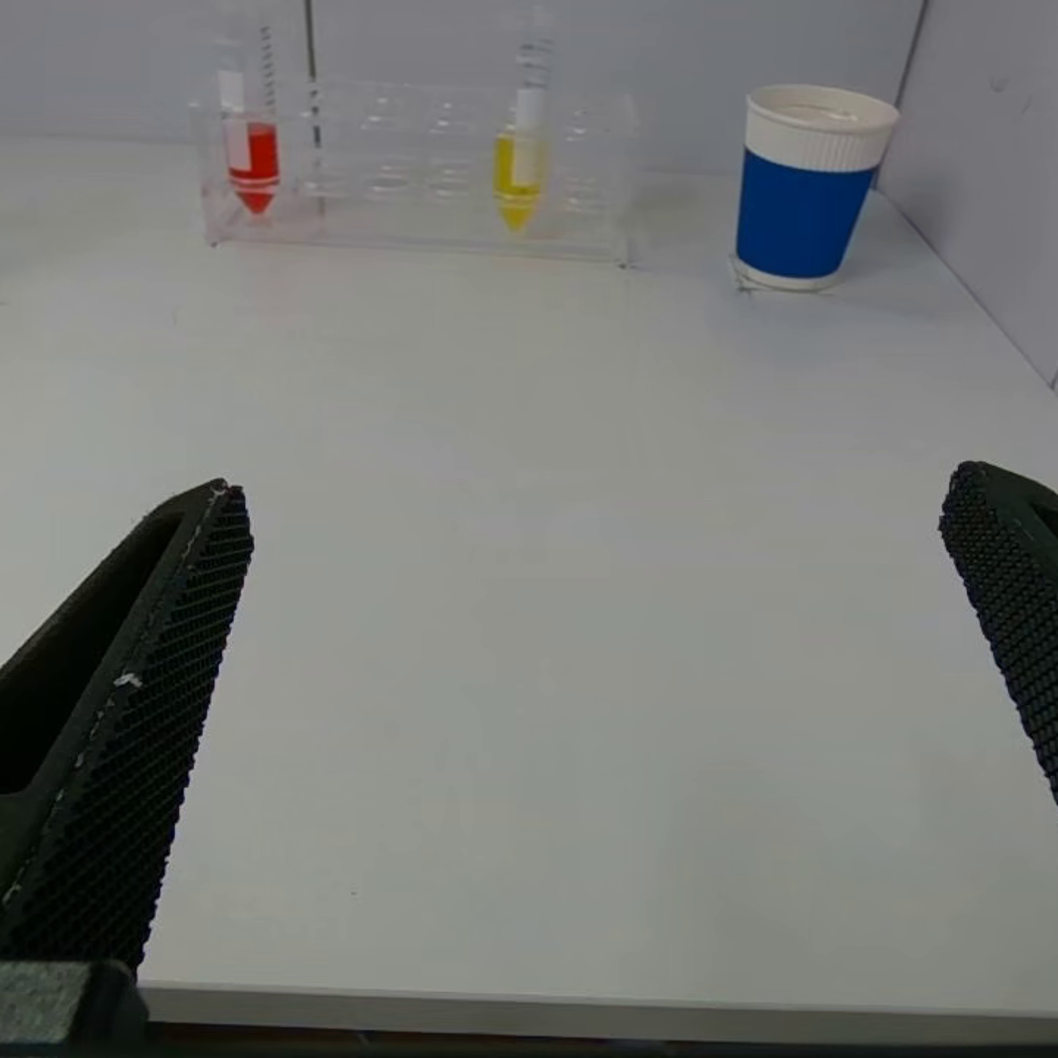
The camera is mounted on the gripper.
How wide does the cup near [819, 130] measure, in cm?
6.3 cm
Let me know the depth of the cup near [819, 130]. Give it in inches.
18.1 in
